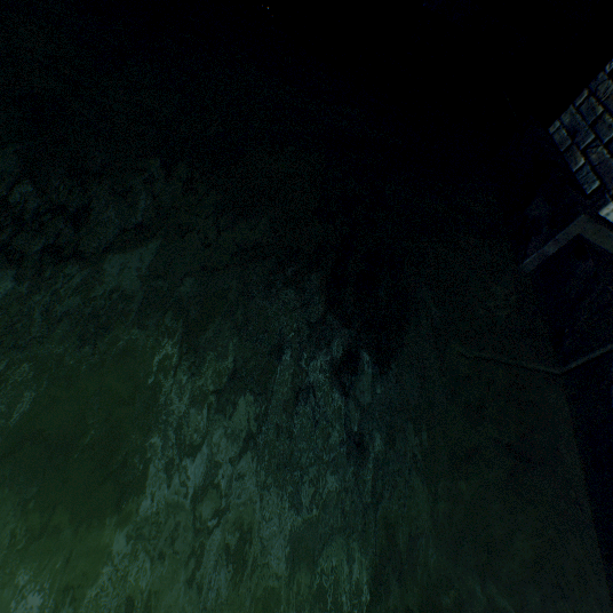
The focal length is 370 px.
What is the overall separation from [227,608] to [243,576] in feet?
0.24

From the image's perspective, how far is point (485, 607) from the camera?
3.19 feet

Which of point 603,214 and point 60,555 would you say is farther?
point 603,214

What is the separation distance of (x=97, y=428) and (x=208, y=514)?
1.28 feet

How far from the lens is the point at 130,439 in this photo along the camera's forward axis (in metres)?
1.05

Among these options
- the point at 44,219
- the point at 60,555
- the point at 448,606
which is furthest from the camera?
the point at 44,219

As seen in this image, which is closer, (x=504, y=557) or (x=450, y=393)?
(x=504, y=557)

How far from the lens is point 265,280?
1.54 m

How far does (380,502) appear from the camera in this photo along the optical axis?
1.18 metres

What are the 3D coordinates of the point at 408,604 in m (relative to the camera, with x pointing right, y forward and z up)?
(0.27, 0.93, -0.78)

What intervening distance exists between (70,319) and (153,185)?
73 centimetres

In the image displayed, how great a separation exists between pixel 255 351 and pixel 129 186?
0.90 meters

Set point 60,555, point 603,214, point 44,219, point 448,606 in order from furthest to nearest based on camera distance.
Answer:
point 603,214, point 44,219, point 448,606, point 60,555

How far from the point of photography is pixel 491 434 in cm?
131

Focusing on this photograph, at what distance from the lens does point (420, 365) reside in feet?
4.60

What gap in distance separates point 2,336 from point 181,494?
27.1 inches

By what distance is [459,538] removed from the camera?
1.06m

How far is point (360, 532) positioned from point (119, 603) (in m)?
0.65

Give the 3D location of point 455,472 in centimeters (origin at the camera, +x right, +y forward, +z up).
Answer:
(49, 118, -55)

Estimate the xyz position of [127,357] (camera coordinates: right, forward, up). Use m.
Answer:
(-0.56, 1.18, -0.16)

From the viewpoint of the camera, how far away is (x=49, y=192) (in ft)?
4.69

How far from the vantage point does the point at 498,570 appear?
1.04 m

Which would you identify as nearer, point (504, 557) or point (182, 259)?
point (504, 557)
